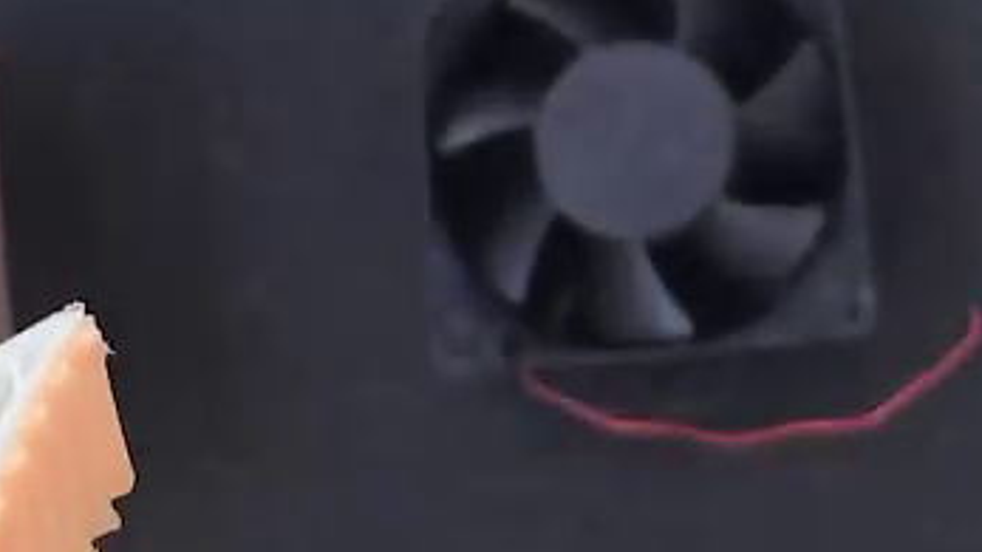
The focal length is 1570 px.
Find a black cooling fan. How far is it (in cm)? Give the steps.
Pixel: (646, 191)
Edges: (432, 167), (846, 126)
Size in pixels = sqrt((846 - 432)**2 + (167 - 126)**2) = 416 px
Actual size ~ 8.9 cm
Depth = focal length * actual size / size in pixels = 1570 * 8.9 / 416 = 33.6 cm
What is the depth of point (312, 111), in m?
0.37
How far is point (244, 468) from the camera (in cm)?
34.7
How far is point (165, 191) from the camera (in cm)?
36.5
